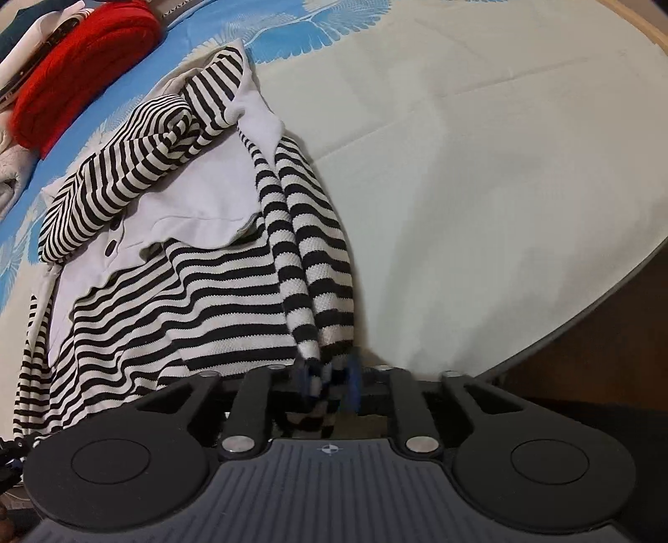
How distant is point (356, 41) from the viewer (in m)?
0.31

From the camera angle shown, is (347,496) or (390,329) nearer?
(347,496)

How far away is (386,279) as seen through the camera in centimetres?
19.8

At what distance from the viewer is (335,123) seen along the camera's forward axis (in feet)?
0.86

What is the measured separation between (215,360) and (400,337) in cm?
11.9

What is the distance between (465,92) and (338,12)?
0.990ft

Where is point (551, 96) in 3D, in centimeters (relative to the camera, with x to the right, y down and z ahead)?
(21.3, -17.6, 20.5)

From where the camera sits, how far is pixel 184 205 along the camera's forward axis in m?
0.26

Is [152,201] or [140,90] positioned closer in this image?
[152,201]

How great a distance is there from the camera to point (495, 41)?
0.816 feet

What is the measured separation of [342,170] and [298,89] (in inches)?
5.66

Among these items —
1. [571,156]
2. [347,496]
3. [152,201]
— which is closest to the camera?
[347,496]

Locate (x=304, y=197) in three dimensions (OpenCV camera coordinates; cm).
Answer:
(-1.7, -5.4, 20.2)

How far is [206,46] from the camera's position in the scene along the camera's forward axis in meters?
0.46

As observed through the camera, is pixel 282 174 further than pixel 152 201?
No

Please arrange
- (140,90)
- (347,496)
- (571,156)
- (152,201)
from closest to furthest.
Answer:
(347,496) < (571,156) < (152,201) < (140,90)

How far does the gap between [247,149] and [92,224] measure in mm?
224

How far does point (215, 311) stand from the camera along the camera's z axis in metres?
0.20

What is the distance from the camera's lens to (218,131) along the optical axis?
29.1 cm

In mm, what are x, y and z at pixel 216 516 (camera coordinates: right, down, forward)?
(-18, 37, 36)

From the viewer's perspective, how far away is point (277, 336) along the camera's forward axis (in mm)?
189

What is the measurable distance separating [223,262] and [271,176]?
7.3 centimetres

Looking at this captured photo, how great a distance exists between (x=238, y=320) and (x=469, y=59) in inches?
13.23
